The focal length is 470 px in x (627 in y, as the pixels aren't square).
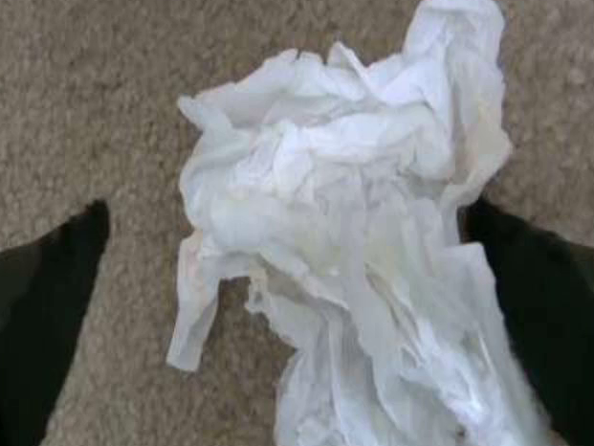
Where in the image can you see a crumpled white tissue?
[345,167]

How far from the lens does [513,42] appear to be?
0.124 m

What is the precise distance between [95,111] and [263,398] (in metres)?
0.078

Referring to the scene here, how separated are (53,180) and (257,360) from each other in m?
0.072

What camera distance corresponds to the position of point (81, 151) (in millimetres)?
130

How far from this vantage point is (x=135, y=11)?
0.433ft

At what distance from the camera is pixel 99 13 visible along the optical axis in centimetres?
13.3

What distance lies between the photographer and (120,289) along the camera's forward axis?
0.420 ft

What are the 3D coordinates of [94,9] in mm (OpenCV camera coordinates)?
(-61, -48, 133)

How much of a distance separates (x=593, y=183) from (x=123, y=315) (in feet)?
0.405

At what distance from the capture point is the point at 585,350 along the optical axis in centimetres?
9.2

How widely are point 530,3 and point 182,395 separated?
0.119m

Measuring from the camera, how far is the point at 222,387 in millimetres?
127

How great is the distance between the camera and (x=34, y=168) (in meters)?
0.131

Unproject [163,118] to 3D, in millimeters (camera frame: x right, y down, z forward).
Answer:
(-38, -22, 129)
